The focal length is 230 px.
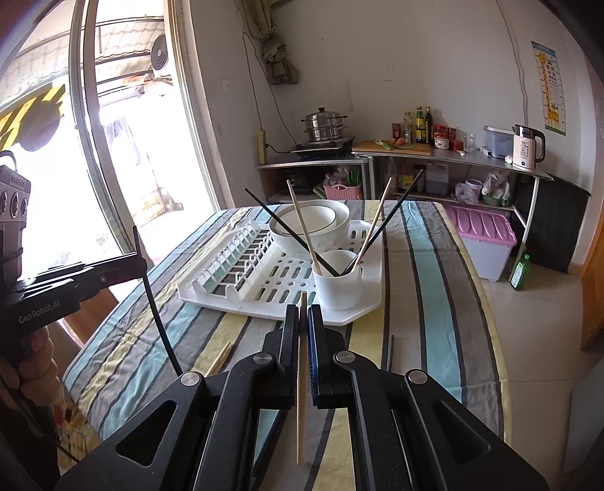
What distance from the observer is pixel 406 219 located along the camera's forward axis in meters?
0.52

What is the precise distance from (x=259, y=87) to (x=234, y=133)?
437 millimetres

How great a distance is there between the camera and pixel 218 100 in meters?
1.07

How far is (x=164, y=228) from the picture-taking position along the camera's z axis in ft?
9.27

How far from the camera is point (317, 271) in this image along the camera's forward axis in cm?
31.5

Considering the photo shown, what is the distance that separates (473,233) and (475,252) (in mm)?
119

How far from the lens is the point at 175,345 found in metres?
0.32

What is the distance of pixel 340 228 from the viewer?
38.2 centimetres

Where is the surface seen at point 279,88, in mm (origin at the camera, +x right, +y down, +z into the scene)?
(-166, -1292, 1480)

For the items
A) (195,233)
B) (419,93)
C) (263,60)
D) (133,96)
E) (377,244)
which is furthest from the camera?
(133,96)

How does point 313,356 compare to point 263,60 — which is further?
point 263,60

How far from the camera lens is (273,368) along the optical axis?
7.4 cm

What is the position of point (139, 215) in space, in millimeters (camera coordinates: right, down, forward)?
(-2570, -600, 3025)

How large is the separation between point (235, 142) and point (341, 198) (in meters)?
0.73

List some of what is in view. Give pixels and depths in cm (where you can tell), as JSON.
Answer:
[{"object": "crowded white cup", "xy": [337, 280], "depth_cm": 29.0}, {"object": "pale chopstick", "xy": [301, 378]}, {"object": "large bright window", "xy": [125, 144]}]

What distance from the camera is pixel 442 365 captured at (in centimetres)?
21.9

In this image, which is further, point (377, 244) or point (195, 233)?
point (195, 233)

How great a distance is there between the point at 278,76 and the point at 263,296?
169.6cm
